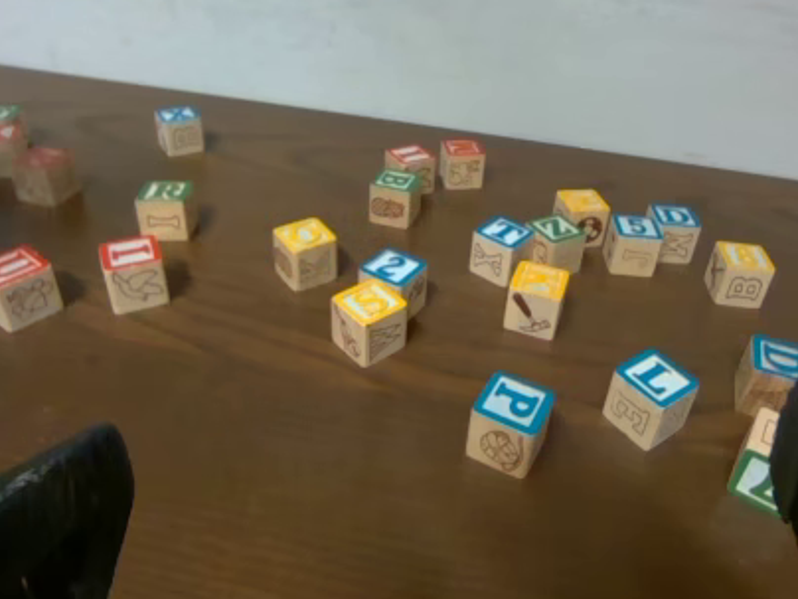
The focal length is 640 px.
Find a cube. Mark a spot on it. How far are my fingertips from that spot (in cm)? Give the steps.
Where the fingertips would meet: at (446, 484), depth ≈ 9.5 cm
Cube: at (514, 406), depth ≈ 28.7 cm
Ahead = object depth - fingertip depth = 28.7 - 9.5 = 19.2 cm
Right of the fingertips ≈ 3.0 cm
Down from the fingertips ≈ 3.6 cm
Total distance = sqrt(ahead^2 + right^2 + down^2) = sqrt(19.2^2 + 3.0^2 + 3.6^2) = 19.8 cm
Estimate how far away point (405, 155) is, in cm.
49.3
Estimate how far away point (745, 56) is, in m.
0.55
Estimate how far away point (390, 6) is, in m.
0.58
